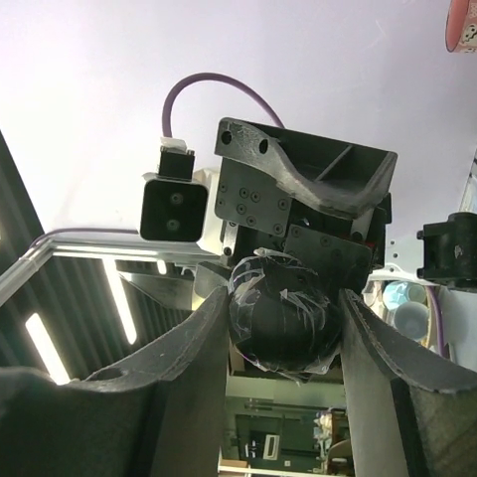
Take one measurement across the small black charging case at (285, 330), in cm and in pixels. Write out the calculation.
Physical span ≈ 4.8 cm
Endpoints: (285, 254), (285, 377)
Apparent span = 377 − 254 = 123 px
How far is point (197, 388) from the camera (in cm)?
7.8
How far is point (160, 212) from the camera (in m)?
0.25
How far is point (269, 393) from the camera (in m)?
4.61
